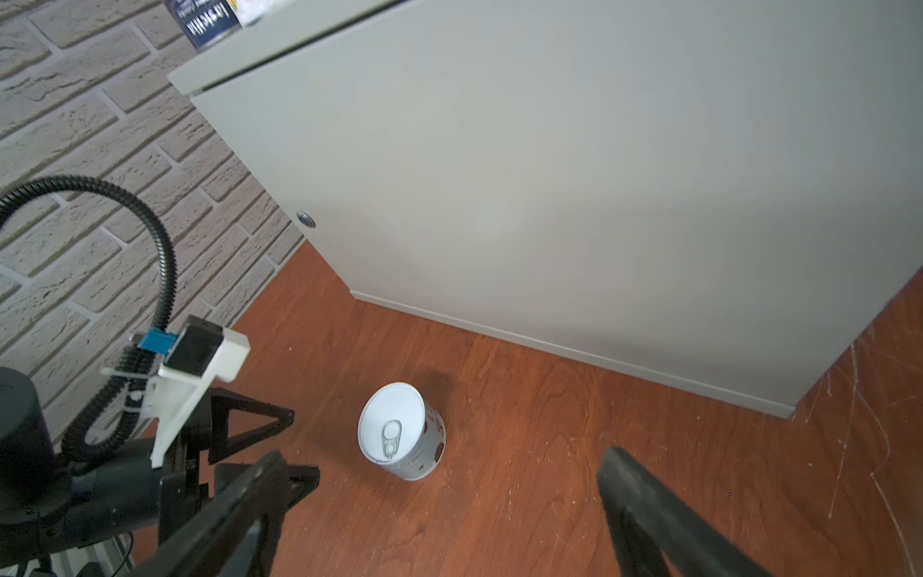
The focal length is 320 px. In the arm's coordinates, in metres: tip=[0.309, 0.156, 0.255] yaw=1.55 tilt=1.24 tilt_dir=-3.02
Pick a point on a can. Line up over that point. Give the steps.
Can: pixel (402, 427)
Spot straight below the gripper: (555, 552)
Gap right in the image ≈ -0.117 m
Gap up in the image ≈ 0.091 m
Image right, in the arm's axes = (cos(yaw), sin(yaw)) = (cos(1.55), sin(1.55)) = (0.021, 1.000)
Image up, in the arm's axes = (-sin(yaw), cos(yaw)) = (-1.000, 0.021)
Move = gap right × image right + gap up × image up = -0.117 × (0.021, 1.000) + 0.091 × (-1.000, 0.021) = (-0.093, -0.115) m
Target = tip + move = (0.309, 0.156) + (-0.093, -0.115) = (0.216, 0.041) m
Distance to move = √((-0.093)² + (-0.115)²) = 0.148 m
Lined up before moving (within 0.02 m)? 0.148 ≥ 0.02, so no
